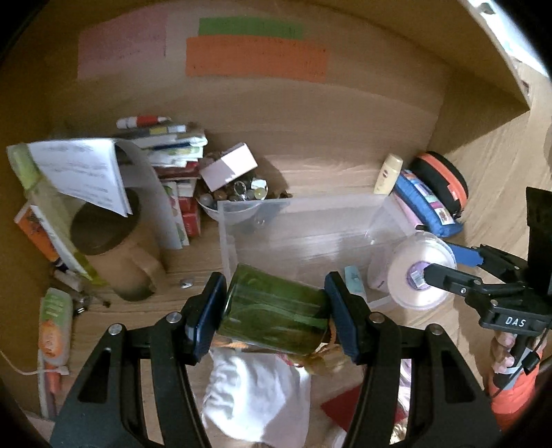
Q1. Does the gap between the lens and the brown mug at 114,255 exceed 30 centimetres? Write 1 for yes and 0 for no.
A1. 0

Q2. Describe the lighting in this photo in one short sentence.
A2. The scene is brightly and fairly evenly lit.

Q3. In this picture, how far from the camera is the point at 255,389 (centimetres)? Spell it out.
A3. Thirteen centimetres

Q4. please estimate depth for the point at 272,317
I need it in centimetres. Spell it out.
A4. Nine centimetres

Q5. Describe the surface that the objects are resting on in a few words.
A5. A cluttered light wooden surface

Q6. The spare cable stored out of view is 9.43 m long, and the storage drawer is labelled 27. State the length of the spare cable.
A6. The spare cable is 9.43 m long.

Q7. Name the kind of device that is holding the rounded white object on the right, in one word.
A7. Gripper

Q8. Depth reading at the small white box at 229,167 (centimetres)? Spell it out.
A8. Twenty-six centimetres

